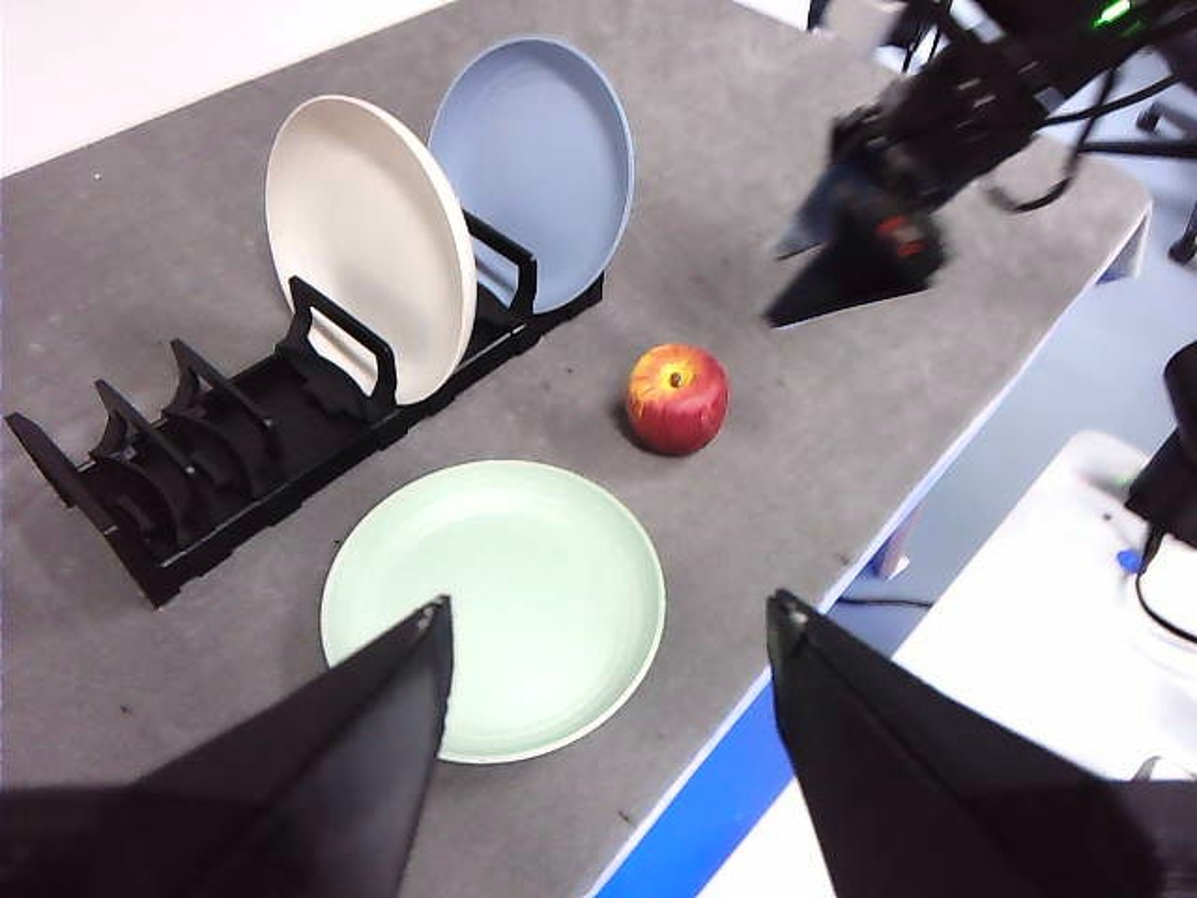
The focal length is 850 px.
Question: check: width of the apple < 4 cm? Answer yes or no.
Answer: No

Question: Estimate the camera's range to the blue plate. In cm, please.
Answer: Looks like 65.6 cm.

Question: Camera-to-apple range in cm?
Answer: Estimated at 57.1 cm.

